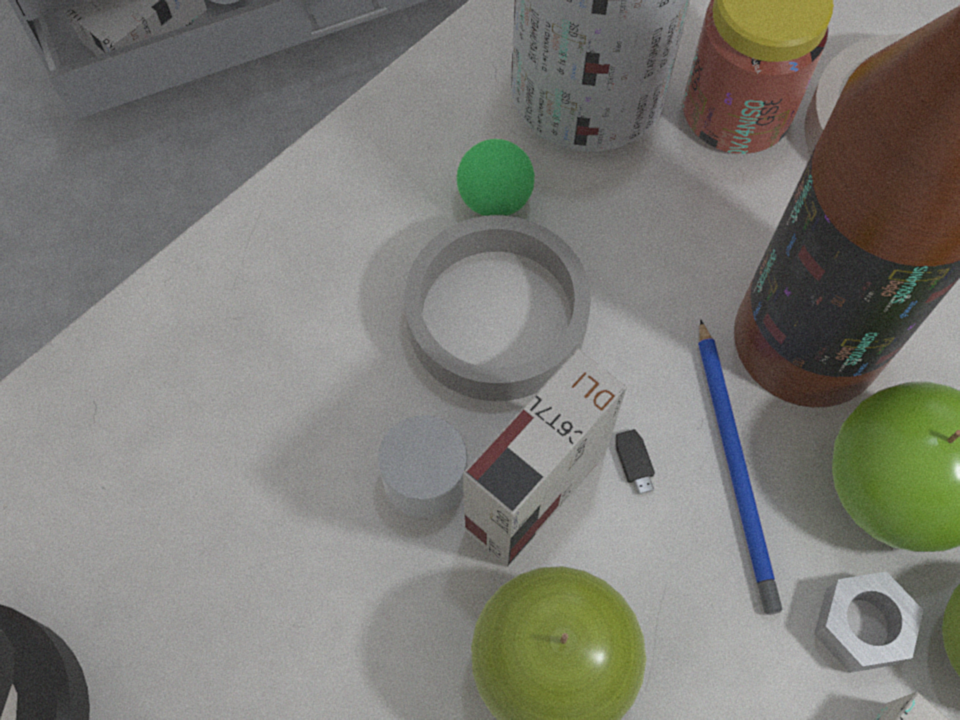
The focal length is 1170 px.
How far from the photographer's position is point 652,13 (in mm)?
530

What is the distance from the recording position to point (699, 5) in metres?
0.67

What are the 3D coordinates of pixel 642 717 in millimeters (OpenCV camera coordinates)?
(72, 159, 518)

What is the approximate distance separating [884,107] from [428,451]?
24.7cm

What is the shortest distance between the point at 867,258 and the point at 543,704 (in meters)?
0.21

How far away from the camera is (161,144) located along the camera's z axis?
1747 millimetres

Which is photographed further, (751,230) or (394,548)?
(751,230)

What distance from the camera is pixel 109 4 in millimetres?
1618

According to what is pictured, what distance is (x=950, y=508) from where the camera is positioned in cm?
49.2

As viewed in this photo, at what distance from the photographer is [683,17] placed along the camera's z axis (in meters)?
0.56

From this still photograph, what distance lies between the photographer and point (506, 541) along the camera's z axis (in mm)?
504

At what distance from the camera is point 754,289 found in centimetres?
54.6

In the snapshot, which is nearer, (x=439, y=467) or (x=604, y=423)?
(x=604, y=423)

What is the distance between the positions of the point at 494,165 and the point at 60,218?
50.34 inches

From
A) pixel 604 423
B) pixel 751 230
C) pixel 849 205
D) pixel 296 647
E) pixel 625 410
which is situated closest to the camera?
pixel 849 205

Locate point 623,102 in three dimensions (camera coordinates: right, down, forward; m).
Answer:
(0.072, -0.130, 0.588)

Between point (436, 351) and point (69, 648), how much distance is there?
0.21 metres
